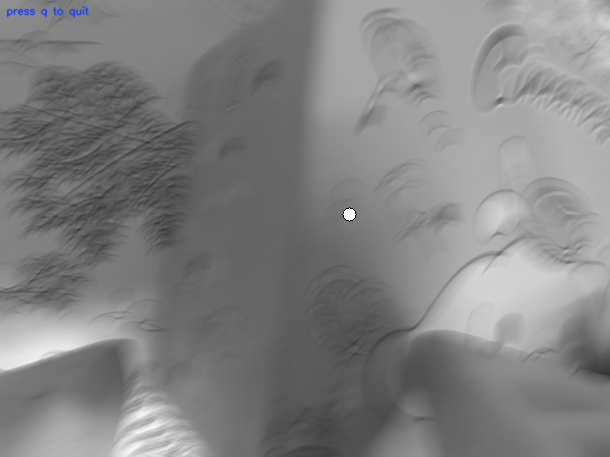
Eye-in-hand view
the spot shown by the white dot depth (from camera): 3.5 in
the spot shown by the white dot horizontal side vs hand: right
